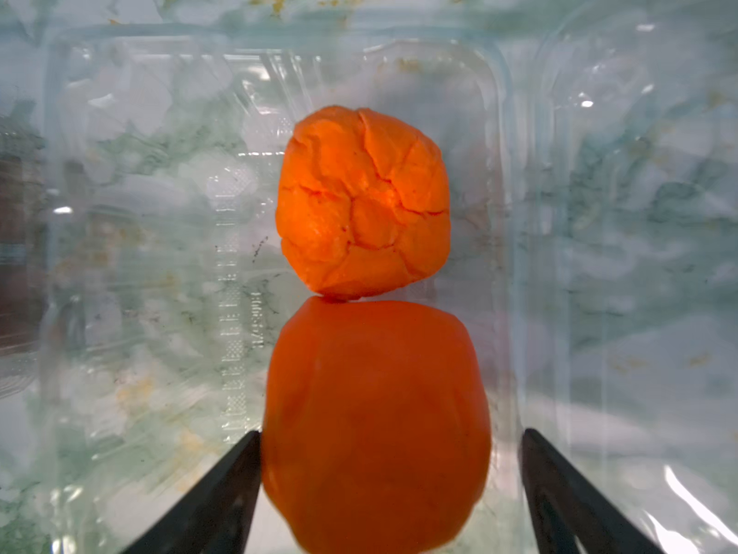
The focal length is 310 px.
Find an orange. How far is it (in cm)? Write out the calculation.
Pixel: (364, 181)
Edges: (277, 202), (449, 202)
Span in pixels = 449 - 277 = 172 px
Physical span ~ 5.6 cm
Distance from the camera = focal length * physical span / span in pixels = 310 * 5.6 / 172 = 10.1 cm
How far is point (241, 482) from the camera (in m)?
0.083
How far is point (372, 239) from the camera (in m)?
0.099
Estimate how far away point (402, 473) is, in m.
0.077
